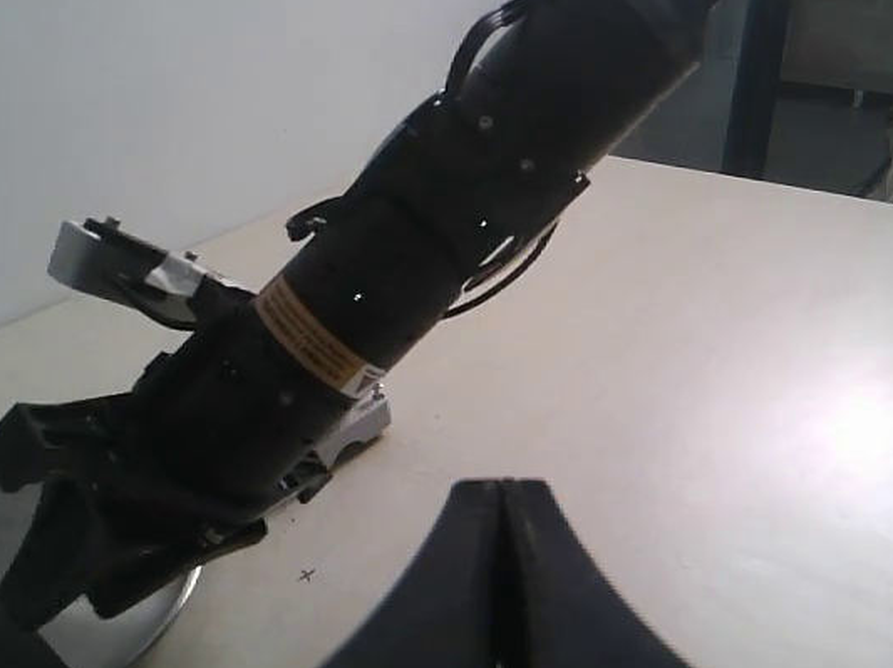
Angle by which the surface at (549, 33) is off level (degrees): 59
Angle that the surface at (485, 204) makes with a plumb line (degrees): 1
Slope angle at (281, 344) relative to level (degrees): 55
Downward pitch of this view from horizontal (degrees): 29
